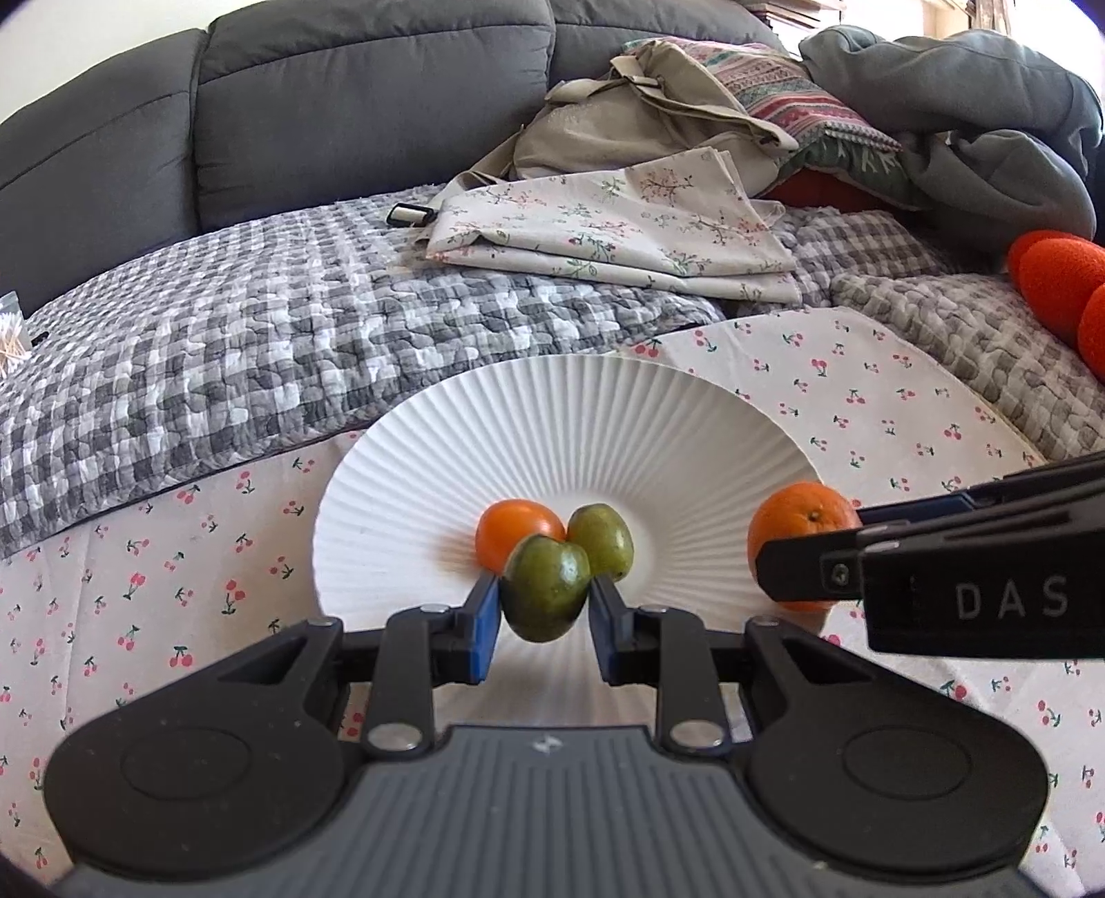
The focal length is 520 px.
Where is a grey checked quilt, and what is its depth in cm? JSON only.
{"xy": [247, 341], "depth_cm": 29.3}
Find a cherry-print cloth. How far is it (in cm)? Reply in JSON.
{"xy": [151, 590], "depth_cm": 21.2}
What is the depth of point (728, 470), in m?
0.235
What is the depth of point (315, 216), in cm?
57.9
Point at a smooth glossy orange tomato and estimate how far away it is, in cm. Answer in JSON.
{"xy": [508, 522], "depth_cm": 20.9}
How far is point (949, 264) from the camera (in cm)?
46.4
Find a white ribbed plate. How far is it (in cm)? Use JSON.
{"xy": [561, 432], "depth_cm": 26.7}
